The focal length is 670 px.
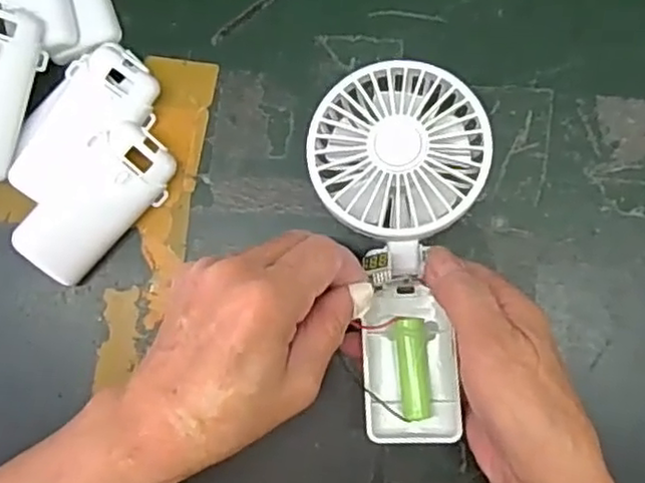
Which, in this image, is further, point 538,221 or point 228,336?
point 538,221

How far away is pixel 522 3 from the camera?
378mm

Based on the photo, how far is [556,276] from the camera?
36.3 cm

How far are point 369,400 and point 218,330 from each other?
102mm

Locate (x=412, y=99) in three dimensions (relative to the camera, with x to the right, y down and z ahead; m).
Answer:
(0.044, -0.069, 0.332)

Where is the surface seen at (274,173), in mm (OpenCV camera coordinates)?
(-27, -38, 379)

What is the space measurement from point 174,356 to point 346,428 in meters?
0.127

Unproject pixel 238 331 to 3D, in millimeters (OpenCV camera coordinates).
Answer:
(-33, 35, 263)

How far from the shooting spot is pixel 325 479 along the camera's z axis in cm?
36.1

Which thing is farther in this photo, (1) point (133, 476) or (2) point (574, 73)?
(2) point (574, 73)

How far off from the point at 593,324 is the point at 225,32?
0.847 feet

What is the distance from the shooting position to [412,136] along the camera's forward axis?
328 mm

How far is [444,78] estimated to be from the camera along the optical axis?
1.095 feet

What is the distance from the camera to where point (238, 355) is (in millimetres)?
263

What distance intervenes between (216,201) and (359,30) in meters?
0.126

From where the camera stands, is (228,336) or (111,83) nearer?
(228,336)

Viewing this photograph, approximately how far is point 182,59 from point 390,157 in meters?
0.143

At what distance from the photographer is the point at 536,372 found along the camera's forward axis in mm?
285

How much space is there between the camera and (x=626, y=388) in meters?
0.356

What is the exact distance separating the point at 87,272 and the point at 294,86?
15.7 centimetres

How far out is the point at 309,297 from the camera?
0.904ft
